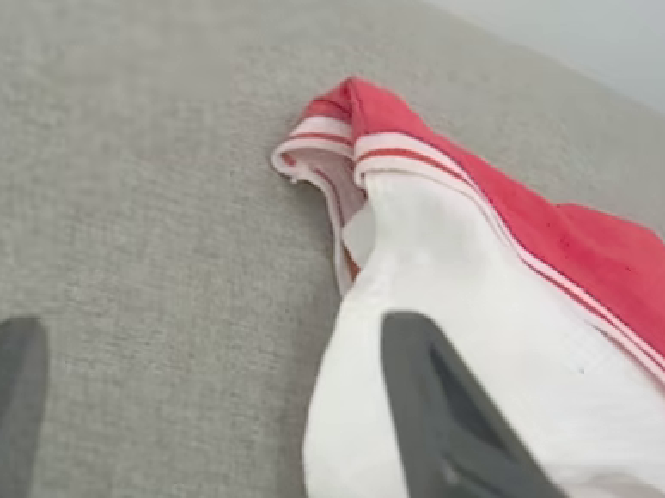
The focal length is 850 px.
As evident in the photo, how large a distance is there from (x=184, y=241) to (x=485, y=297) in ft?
0.259

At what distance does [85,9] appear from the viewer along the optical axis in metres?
0.267

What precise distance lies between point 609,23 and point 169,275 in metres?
0.588

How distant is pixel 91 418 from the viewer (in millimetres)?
181

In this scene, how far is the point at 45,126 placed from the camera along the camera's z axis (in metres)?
0.224

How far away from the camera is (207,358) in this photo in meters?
0.206

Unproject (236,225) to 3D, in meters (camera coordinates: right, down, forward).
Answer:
(-0.027, -0.007, 0.238)

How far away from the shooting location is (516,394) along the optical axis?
0.212m

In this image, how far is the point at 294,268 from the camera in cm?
23.9

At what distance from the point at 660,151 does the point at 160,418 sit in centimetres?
33.6

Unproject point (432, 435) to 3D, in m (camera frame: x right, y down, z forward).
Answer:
(0.010, 0.018, 0.085)

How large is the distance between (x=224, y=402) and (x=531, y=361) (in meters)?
0.077

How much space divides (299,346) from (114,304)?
0.167ft

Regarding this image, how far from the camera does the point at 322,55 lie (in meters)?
0.323

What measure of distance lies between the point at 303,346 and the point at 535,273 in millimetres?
65

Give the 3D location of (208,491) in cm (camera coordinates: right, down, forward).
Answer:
(-2.7, 5.3, 18.6)

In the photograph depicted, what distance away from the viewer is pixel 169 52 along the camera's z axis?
0.274m

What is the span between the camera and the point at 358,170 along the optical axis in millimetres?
234
